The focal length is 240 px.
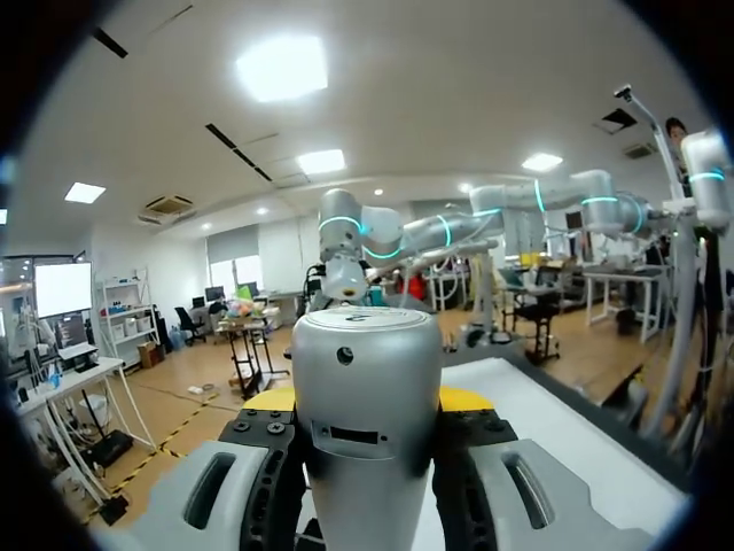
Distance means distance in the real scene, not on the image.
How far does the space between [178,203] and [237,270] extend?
7.054 feet

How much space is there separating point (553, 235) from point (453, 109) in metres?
3.397

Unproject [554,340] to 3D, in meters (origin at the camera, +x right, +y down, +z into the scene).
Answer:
(2.151, 0.669, 2.231)

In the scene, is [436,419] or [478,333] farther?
[478,333]

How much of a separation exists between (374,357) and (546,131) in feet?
11.968

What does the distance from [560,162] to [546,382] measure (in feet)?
15.029

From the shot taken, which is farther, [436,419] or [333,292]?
[333,292]

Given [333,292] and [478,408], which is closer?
[478,408]

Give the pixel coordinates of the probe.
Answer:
(365, 367)

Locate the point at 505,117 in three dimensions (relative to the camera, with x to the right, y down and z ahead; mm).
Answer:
(1513, -1898, 1982)

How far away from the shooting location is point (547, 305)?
2053 millimetres

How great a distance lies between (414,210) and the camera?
4.933m

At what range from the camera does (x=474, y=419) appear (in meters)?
0.070

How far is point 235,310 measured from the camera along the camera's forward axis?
197.0 cm

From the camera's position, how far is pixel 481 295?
222.7 cm

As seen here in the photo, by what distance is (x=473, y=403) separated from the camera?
0.081 m

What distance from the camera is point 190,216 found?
3.521 meters

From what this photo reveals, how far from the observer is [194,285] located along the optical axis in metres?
4.467
